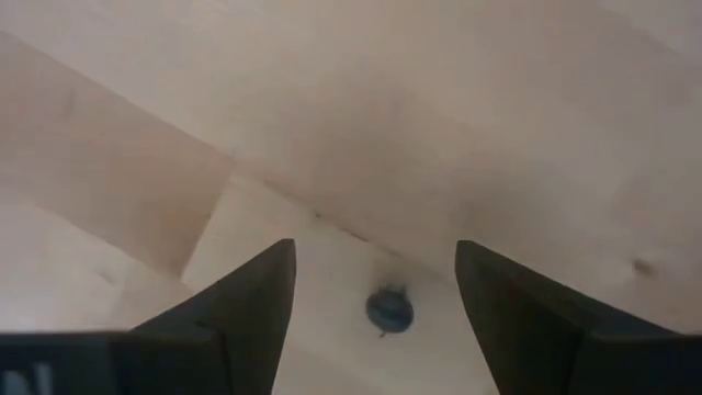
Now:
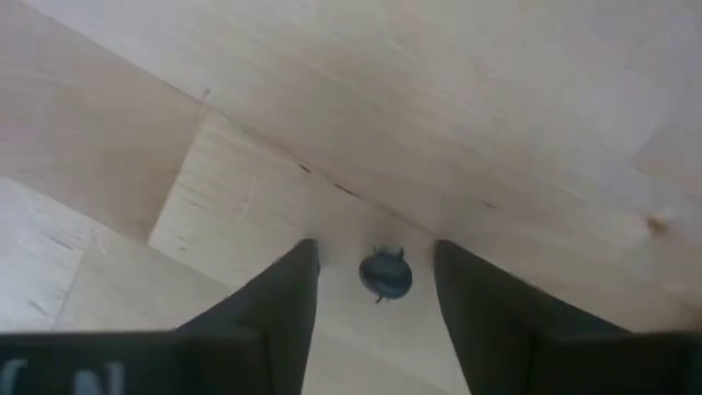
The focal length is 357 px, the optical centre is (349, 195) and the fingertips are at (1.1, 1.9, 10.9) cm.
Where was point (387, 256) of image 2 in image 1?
[391, 294]
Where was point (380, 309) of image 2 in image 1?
[382, 343]
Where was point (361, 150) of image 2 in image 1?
[367, 202]
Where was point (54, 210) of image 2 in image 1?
[100, 248]
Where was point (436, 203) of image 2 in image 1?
[436, 246]
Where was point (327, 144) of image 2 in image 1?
[337, 196]
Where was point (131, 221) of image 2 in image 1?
[166, 260]
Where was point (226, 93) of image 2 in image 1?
[252, 153]
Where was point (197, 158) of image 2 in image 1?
[225, 206]
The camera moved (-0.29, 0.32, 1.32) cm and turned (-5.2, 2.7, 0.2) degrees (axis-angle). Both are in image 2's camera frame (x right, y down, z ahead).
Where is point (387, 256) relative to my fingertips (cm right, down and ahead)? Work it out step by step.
In image 1: (391, 294)
Lens distortion: small
Corrected for the turn = (391, 294) rotated by (5.2, -2.7, -0.2) degrees = (374, 259)
Disparity in x = 374 − 387 = -13 px
Pixels from centre = 374 − 349 = 25 px
Depth = (focal length × move right − pixels from centre × move ahead) / disparity = (357 × (-0.29) − 25 × 1.32) / (-13) = (-103.53 − 33) / (-13) = -136.53 / (-13) = 10.5 cm
Right of the camera = (x − centre x) × depth / focal length = (387 − 349) × 10.5 / 357 = 1.1 cm
Down from the camera = (y − centre y) × depth / focal length = (256 − 195) × 10.5 / 357 = 1.8 cm
From the fingertips = (right, down, depth) − fingertips = (1.1, 1.8, 10.5) − (1.1, 1.9, 10.9) = (0.0, -0.1, -0.4) cm
Between the fingers? yes
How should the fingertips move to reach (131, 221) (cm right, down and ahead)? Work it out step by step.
In image 1: (166, 260)
Lens distortion: small, but the shift is too small to rely on once the turn is undone
Estimated depth ≈ 10.0 cm
Right of the camera = (x − centre x) × depth / focal length = (131 − 349) × 10.0 / 357 = -6.1 cm
Down from the camera = (y − centre y) × depth / focal length = (221 − 195) × 10.0 / 357 = 0.7 cm
From the fingertips = (right, down, depth) − fingertips = (-6.1, 0.7, 10.0) − (1.1, 1.9, 10.9) = (-7.2, -1.2, -0.9) cm
Between the fingers? no
